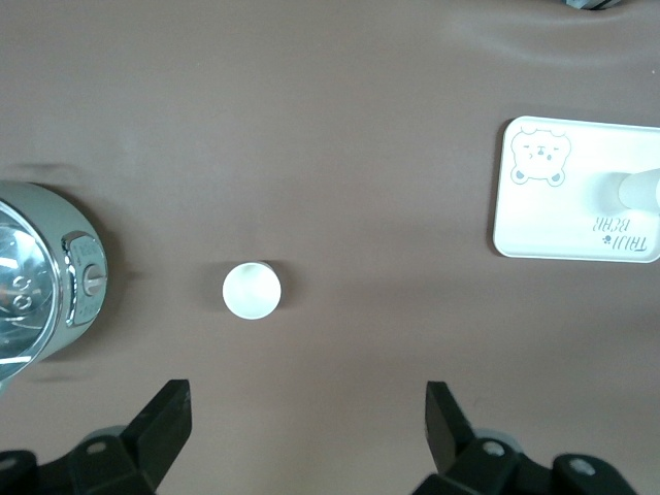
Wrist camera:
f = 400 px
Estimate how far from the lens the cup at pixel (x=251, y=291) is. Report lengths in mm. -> Roughly 539 mm from the viewpoint.
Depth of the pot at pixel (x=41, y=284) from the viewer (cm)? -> 51.8 cm from the camera.
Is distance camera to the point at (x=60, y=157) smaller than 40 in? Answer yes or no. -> Yes
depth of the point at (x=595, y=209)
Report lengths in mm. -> Roughly 657 mm from the viewpoint.
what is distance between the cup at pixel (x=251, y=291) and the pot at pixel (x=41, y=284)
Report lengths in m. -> approx 0.271 m
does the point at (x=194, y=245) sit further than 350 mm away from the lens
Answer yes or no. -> Yes
